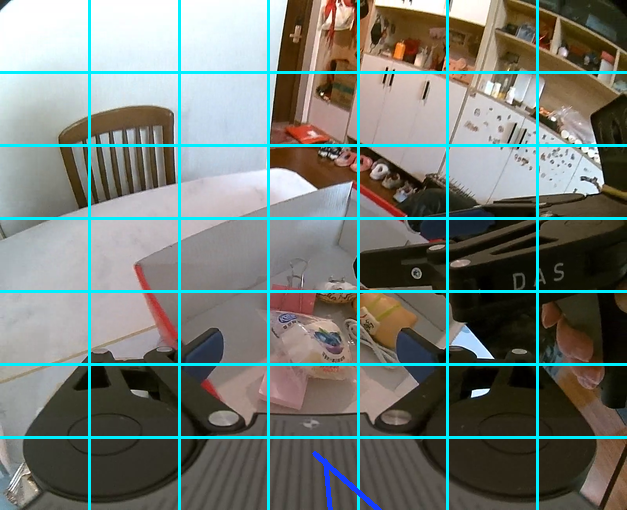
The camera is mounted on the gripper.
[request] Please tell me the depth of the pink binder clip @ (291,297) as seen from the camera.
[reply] 33.0 cm
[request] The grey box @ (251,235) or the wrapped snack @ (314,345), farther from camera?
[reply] the grey box
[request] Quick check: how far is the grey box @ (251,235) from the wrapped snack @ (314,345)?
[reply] 13.1 cm
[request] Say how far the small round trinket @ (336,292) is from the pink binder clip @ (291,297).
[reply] 5.2 cm
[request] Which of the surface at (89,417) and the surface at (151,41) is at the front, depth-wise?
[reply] the surface at (89,417)
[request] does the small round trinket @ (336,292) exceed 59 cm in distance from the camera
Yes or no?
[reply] no
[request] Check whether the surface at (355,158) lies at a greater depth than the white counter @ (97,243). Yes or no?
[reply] yes
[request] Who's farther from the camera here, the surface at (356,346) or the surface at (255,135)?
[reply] the surface at (255,135)
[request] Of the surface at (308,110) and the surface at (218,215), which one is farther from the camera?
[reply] the surface at (308,110)
